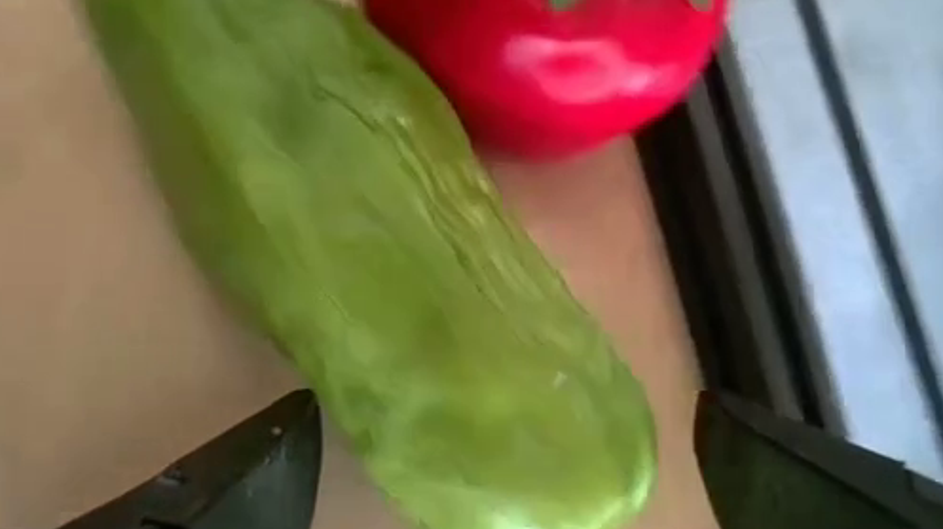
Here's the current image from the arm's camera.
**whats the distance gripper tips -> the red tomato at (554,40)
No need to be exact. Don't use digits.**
six centimetres

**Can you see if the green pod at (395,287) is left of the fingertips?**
yes

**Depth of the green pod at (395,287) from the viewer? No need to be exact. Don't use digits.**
nine centimetres

